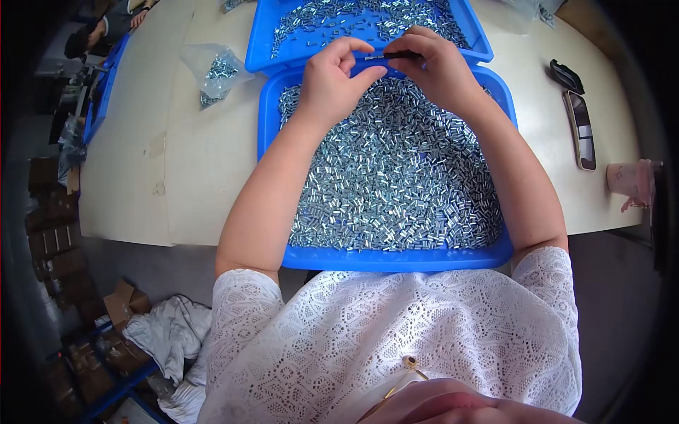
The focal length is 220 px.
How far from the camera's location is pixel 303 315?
22.3 cm

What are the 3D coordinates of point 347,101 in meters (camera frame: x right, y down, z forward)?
(0.014, -0.127, 0.206)

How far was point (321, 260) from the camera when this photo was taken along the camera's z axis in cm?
32.2

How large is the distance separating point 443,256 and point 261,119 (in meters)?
0.34

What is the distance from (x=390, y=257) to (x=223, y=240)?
22.9 centimetres

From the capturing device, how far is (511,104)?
0.674ft

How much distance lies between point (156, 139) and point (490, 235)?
28.35 inches

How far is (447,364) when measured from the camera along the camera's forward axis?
0.15 m

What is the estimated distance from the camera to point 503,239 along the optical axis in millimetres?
257

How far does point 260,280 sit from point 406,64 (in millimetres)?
302

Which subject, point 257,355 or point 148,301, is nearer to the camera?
point 257,355

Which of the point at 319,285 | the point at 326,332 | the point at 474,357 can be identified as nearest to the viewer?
the point at 474,357

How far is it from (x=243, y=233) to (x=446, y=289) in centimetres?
25.4

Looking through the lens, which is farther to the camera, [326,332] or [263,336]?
[326,332]

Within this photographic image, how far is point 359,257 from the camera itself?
0.31m

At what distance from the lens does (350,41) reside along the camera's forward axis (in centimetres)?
16.8

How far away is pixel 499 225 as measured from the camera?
26.1 centimetres

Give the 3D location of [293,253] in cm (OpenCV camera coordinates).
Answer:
(-6.3, 5.0, 33.1)

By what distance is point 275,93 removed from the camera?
28.3cm

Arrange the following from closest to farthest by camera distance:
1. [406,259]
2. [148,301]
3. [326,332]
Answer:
[326,332] → [406,259] → [148,301]

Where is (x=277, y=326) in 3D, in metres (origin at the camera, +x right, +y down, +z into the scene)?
(-0.055, 0.101, 0.188)

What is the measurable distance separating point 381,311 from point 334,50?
286 mm

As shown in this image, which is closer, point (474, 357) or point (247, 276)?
point (474, 357)
